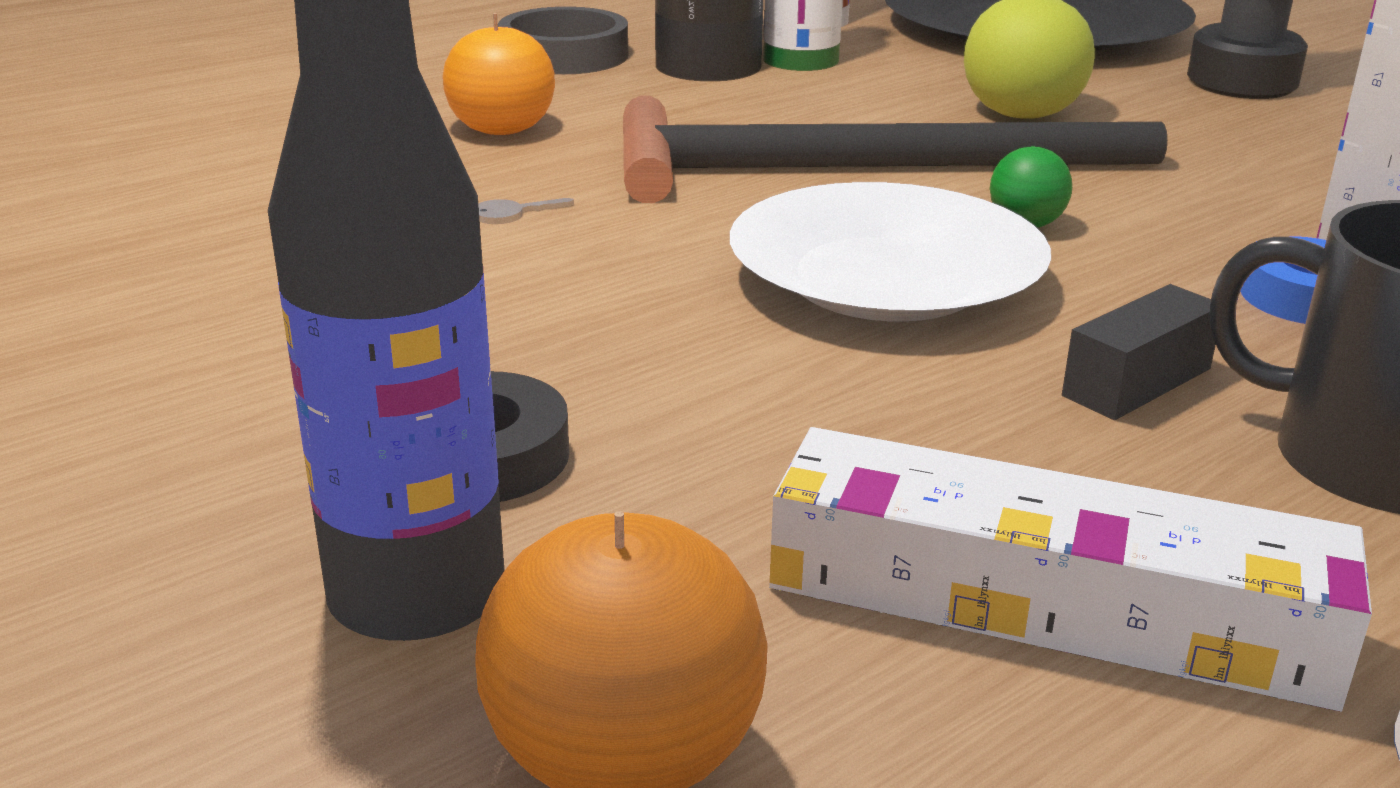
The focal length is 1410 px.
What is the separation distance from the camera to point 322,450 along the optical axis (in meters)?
0.424

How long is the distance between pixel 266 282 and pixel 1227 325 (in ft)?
1.443

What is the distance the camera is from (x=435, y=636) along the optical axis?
17.87 inches

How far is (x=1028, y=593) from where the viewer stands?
1.456 feet

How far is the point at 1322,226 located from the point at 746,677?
0.491m

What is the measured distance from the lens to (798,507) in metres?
0.457

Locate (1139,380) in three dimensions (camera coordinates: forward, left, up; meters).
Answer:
(0.579, -0.181, 0.006)

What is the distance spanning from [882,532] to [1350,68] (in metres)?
0.757

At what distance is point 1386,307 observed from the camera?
494 mm

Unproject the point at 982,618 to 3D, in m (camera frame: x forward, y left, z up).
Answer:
(0.454, -0.091, -0.072)

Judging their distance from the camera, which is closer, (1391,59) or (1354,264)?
(1354,264)

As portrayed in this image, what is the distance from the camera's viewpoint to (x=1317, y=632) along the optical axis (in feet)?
1.368

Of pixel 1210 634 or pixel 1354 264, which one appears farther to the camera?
pixel 1354 264

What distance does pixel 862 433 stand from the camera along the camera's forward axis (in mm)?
567

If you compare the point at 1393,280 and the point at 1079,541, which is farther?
the point at 1393,280

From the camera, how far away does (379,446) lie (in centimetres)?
41.6

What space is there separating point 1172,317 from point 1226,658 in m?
0.199
